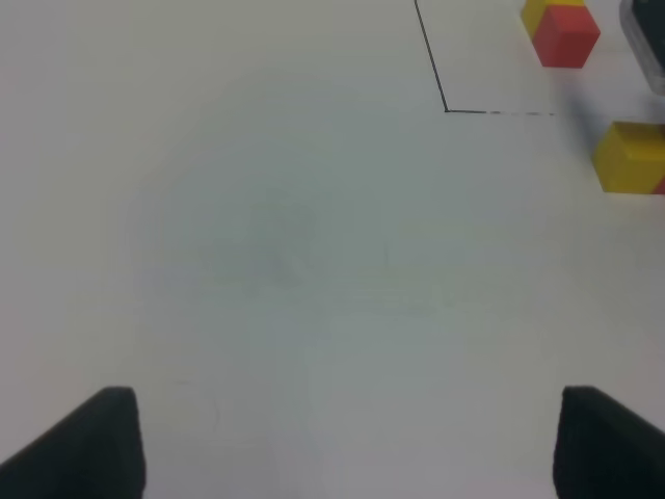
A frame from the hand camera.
Query: How far is the spot at (455,121) from me, looking through this camera, in inches?
Result: 21.0
Query: In terms of depth, which comes first from the camera: the spot at (426,390) or the spot at (565,434)?
Result: spot at (565,434)
Query: The spot at (617,442) — depth, in inches?
Result: 3.9
Query: For the spot at (372,157) and the spot at (567,332), which is farther from the camera?
Result: spot at (372,157)
Query: Roughly how far is the spot at (372,157) from the spot at (567,332) in the actual scene, in inches?
Result: 7.6
Query: Let me know the depth of the spot at (579,257). [inches]
Result: 18.1
Query: How far off is the spot at (455,121) from the spot at (617,442), in inches?
Result: 18.1
